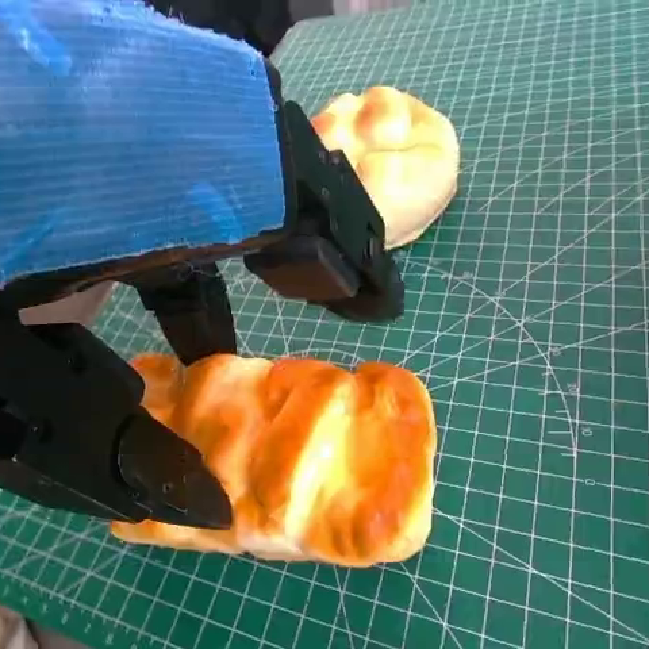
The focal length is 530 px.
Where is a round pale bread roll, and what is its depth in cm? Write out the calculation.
Location: (400, 145)
Opposite edges: (363, 93), (437, 216)
Apparent size = √((437 − 363)² + (216 − 93)²) = 144 px
Real size ≈ 6.3 cm
Depth = focal length × real size ÷ apparent size = 530 × 6.3 ÷ 144 = 23.2 cm
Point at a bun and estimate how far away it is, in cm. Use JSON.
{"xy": [319, 449], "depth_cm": 13.2}
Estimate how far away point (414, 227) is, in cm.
22.0
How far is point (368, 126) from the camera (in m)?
0.22
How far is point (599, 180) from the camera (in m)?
0.23
